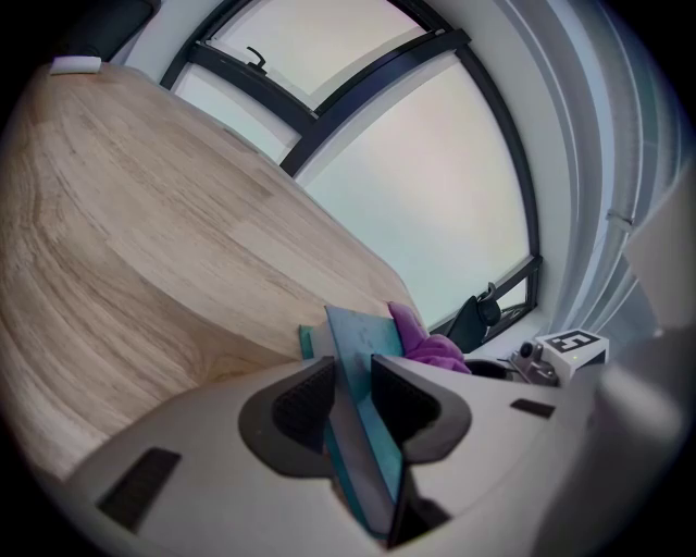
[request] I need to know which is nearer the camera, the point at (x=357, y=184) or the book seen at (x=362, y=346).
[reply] the book seen at (x=362, y=346)
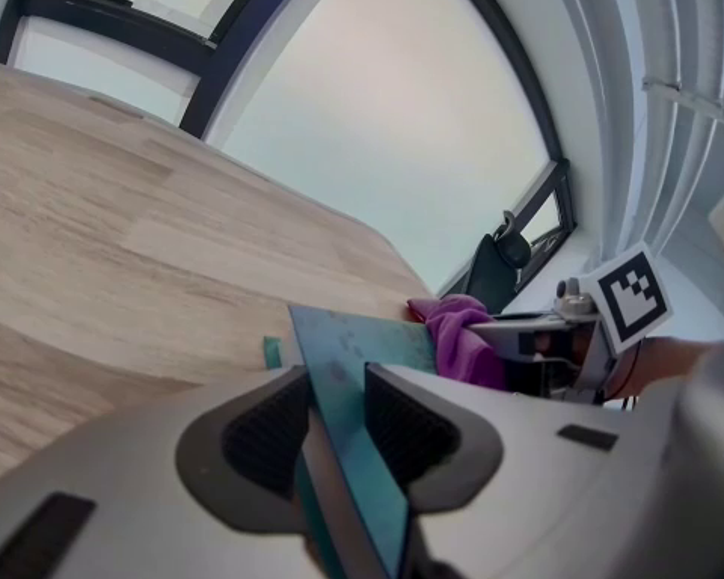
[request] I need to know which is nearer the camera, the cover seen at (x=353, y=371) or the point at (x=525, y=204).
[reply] the cover seen at (x=353, y=371)
